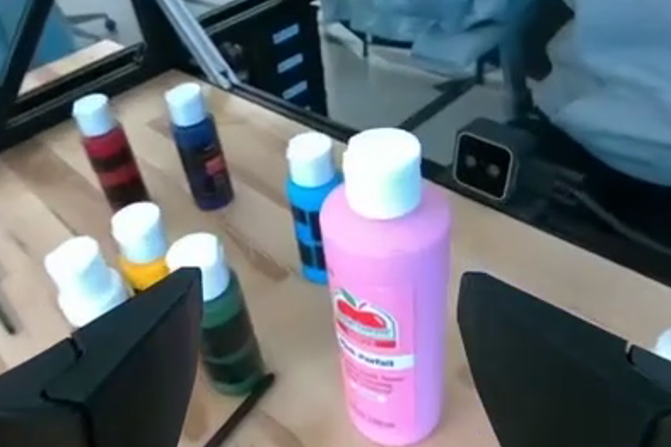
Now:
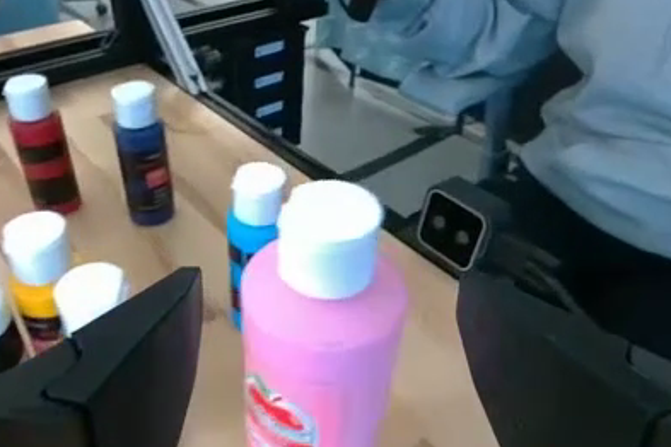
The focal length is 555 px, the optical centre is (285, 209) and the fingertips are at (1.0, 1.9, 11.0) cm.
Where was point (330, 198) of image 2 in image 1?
[378, 139]
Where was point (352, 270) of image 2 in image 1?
[404, 192]
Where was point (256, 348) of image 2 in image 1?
[339, 266]
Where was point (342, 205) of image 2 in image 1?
[389, 143]
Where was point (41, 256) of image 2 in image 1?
[145, 238]
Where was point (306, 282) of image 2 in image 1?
[370, 207]
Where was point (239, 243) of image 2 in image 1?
[301, 204]
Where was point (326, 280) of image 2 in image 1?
[386, 202]
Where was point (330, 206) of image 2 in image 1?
[380, 145]
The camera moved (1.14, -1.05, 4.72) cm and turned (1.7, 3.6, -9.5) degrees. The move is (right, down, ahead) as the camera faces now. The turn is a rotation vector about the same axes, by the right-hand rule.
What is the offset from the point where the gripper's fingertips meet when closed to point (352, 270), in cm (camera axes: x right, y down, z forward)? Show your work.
Match in image 1: (404, 192)
Lens distortion: small
With the camera's turn undone = (404, 192) rotated by (-1.7, -3.6, 9.5) degrees = (368, 225)
Parallax in y = 225 - 270 = -45 px
Pixels from centre = 225 - 209 = 16 px
Depth = (focal length * move down - pixels from centre * move ahead) / parallax = (555 * (-1.05) - 16 * 4.72) / (-45) = (-582.75 - 75.52) / (-45) = -658.27 / (-45) = 14.6 cm
Right of the camera = (x - centre x) * depth / focal length = (352 - 285) * 14.6 / 555 = 1.8 cm
Down from the camera = (y - centre y) * depth / focal length = (270 - 209) * 14.6 / 555 = 1.6 cm
From the fingertips = (right, down, depth) - fingertips = (1.8, 1.6, 14.6) - (1.0, 1.9, 11.0) = (0.8, -0.3, 3.6) cm
Is that point where the fingertips would close? no
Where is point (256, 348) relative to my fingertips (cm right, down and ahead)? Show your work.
Match in image 1: (339, 266)
Lens distortion: small
With the camera's turn undone = (339, 266) rotated by (-1.7, -3.6, 9.5) degrees = (293, 288)
Parallax in y = 288 - 348 = -60 px
Pixels from centre = 288 - 209 = 79 px
Depth = (focal length * move down - pixels from centre * move ahead) / parallax = (555 * (-1.05) - 79 * 4.72) / (-60) = (-582.75 - 372.88) / (-60) = -955.63 / (-60) = 15.9 cm
Right of the camera = (x - centre x) * depth / focal length = (256 - 285) * 15.9 / 555 = -0.8 cm
Down from the camera = (y - centre y) * depth / focal length = (348 - 209) * 15.9 / 555 = 4.0 cm
From the fingertips = (right, down, depth) - fingertips = (-0.8, 4.0, 15.9) - (1.0, 1.9, 11.0) = (-1.8, 2.1, 4.9) cm
Is that point where the fingertips would close? no
